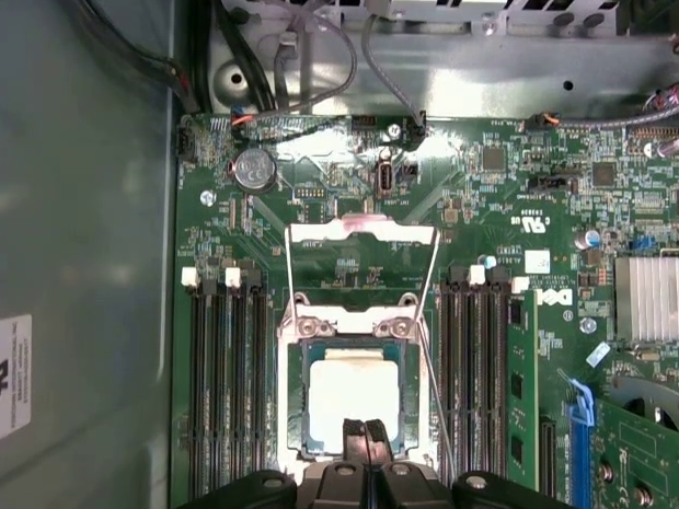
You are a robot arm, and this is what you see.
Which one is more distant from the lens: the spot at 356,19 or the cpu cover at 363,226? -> the spot at 356,19
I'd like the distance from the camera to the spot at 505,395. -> I'd say 21.3 cm.
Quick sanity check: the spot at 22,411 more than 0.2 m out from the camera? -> nope
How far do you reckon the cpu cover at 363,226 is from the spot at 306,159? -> roughly 7.3 cm
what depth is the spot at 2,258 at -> I'd estimate 10.8 cm.
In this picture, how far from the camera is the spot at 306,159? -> Looks like 22.3 cm.
